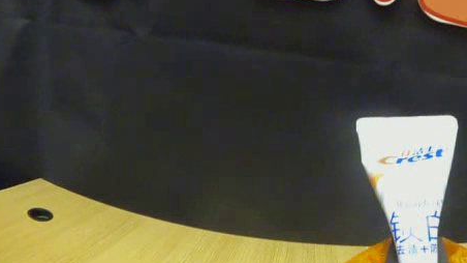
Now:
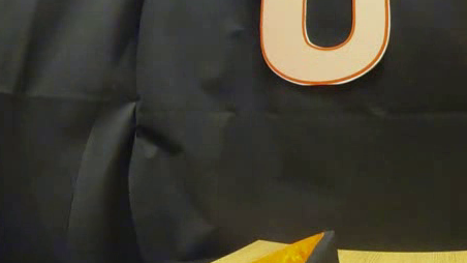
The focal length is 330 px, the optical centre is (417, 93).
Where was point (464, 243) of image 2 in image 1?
[229, 226]
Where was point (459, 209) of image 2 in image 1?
[218, 180]
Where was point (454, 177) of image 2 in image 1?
[211, 134]
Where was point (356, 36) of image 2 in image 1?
out of view
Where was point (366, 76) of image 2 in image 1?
out of view
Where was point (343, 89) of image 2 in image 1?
out of view
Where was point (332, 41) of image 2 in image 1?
out of view
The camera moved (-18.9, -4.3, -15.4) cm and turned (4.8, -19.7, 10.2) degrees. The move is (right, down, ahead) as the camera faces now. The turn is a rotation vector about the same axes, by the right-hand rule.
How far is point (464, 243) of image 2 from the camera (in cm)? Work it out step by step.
Same point in image 1: (229, 226)
Lens distortion: too large to triangulate
Depth ≈ 61.7 cm
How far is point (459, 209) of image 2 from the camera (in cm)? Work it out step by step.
Same point in image 1: (218, 180)
Lens distortion: too large to triangulate
Depth ≈ 61.1 cm
